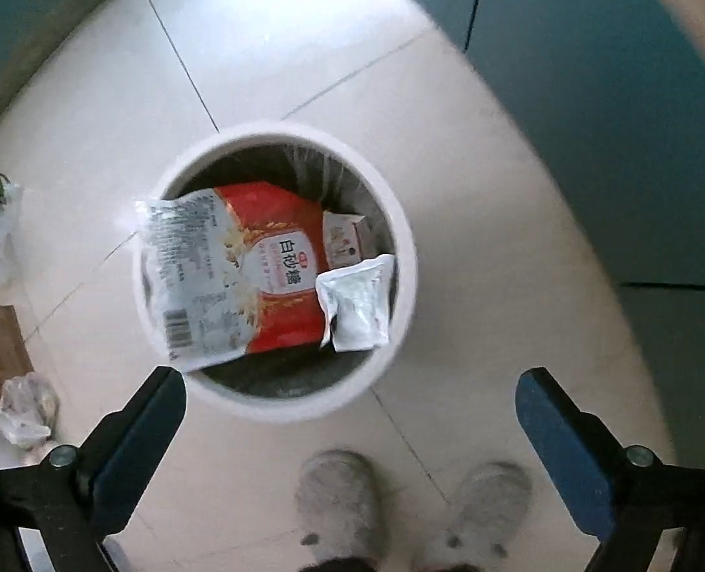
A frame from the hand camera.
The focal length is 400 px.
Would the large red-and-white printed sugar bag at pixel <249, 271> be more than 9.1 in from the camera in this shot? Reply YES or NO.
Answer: YES.
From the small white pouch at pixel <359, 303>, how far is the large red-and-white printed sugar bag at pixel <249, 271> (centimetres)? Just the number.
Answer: 9.6
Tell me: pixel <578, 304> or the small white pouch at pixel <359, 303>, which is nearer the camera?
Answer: small white pouch at pixel <359, 303>
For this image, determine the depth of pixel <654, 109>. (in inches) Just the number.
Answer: 7.4
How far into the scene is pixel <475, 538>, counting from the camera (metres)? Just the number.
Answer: 0.469
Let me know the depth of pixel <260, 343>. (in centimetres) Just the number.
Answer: 32.7
